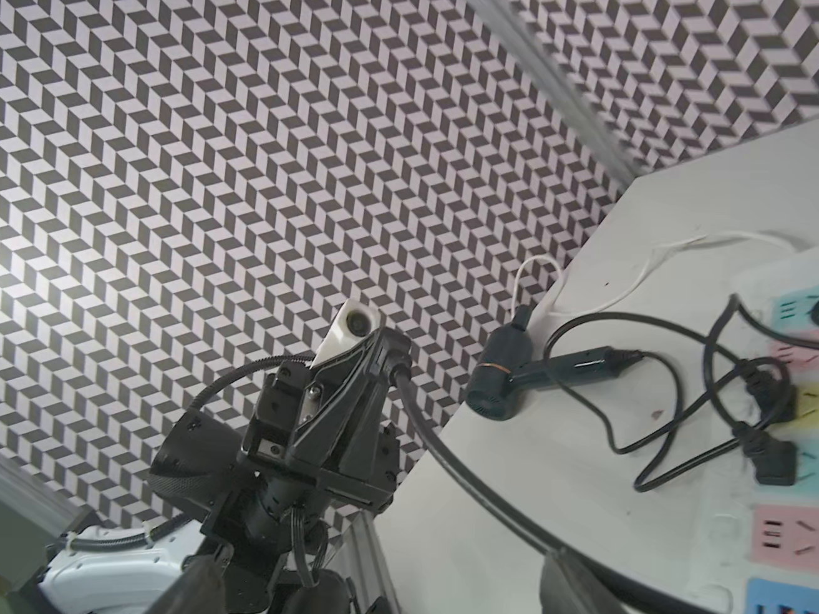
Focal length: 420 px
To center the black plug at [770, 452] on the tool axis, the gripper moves 24 centimeters to the right and 9 centimeters down.
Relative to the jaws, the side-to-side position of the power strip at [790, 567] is 23 centimeters to the right.
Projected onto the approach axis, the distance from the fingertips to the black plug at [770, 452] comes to 13 centimeters.
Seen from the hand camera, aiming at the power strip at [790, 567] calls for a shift down.
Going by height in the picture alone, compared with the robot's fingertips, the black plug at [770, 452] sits higher.
